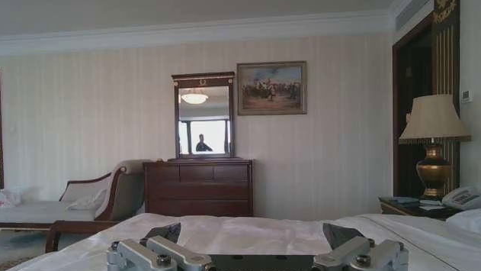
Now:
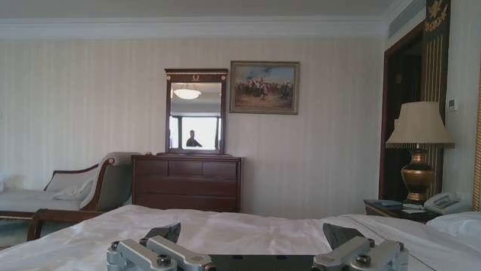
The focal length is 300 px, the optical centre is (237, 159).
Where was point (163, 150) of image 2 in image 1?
[174, 156]
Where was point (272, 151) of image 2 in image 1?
[282, 152]
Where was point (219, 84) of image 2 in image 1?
[227, 87]
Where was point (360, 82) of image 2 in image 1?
[369, 77]
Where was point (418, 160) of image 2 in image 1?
[433, 155]
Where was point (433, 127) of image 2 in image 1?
[447, 120]
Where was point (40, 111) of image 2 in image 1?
[52, 123]
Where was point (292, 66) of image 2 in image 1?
[298, 65]
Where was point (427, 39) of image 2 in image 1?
[436, 30]
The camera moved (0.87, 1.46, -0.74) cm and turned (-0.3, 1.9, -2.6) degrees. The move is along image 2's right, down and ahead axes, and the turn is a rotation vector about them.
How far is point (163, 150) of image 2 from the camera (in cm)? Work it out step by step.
Same point in image 1: (174, 156)
Lens distortion: small
Without the rotation = (174, 156) rotated by (0.3, -1.9, 2.6) degrees = (164, 151)
Disparity in x = 164 − 163 = 1 px, too small to triangulate
Estimated depth ≈ 361.2 cm
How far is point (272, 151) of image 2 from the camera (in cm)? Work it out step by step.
Same point in image 1: (282, 152)
Lens distortion: small
Without the rotation = (282, 152) rotated by (0.3, -1.9, 2.6) degrees = (272, 152)
Disparity in y = 152 − 151 = 1 px, too small to triangulate
Estimated depth ≈ 352.0 cm
